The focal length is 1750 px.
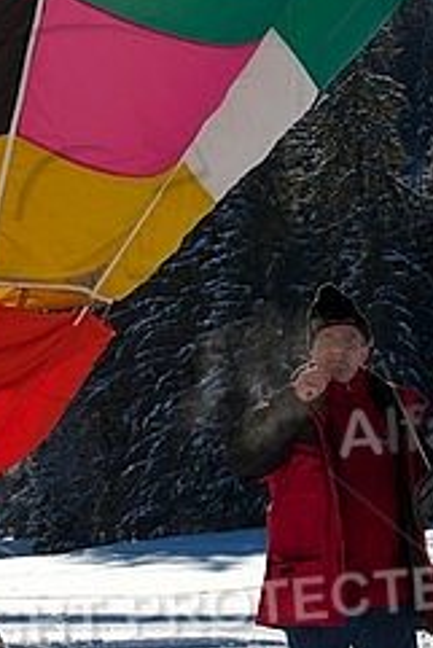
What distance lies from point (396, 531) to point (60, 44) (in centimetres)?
201

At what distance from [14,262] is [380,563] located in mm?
1762

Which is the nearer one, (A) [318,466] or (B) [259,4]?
(A) [318,466]

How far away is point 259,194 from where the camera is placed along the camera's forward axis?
41.3m

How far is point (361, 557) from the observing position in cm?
456

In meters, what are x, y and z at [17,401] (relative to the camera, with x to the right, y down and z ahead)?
(-0.64, 0.25, 5.57)

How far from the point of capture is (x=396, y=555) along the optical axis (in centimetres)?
457

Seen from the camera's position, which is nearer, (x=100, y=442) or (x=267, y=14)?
(x=267, y=14)

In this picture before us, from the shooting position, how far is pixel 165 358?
40210 mm

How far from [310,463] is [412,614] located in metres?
0.48

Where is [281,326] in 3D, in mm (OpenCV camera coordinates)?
(1492, 60, 40827)

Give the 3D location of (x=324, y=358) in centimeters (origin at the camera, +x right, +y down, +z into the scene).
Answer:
(28, 9, 466)

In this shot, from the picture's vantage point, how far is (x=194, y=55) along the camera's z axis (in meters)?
5.92

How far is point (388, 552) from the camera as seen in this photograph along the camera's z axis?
457cm

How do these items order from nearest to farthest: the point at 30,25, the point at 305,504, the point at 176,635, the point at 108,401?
1. the point at 305,504
2. the point at 30,25
3. the point at 176,635
4. the point at 108,401

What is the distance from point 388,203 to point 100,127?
37686 mm

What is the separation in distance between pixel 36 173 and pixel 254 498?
32.7m

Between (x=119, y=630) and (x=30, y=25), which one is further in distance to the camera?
(x=119, y=630)

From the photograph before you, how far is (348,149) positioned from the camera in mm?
44426

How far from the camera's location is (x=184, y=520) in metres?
38.6

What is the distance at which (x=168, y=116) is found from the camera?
597cm

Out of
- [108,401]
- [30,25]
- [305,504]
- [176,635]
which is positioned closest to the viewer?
[305,504]

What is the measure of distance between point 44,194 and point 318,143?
1551 inches
